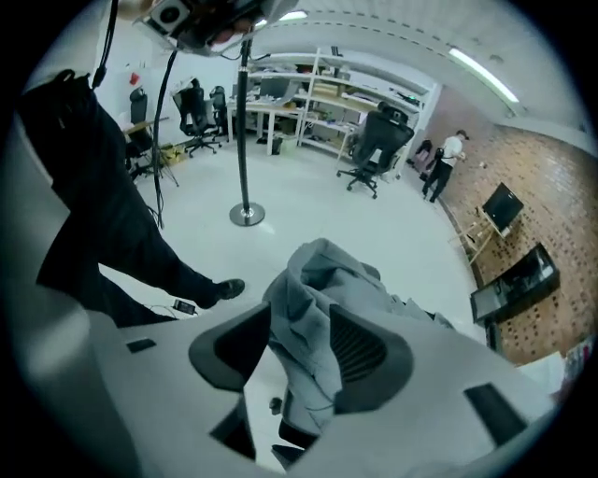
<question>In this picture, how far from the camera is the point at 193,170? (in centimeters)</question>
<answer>152.8 cm</answer>
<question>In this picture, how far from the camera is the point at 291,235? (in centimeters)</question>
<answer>110.7 cm</answer>
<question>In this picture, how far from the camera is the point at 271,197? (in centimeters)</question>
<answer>138.1 cm</answer>
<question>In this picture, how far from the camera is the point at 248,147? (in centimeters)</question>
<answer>221.5 cm</answer>
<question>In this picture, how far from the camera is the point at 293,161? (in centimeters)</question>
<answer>203.8 cm</answer>
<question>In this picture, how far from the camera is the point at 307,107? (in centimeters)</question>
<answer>205.9 cm</answer>
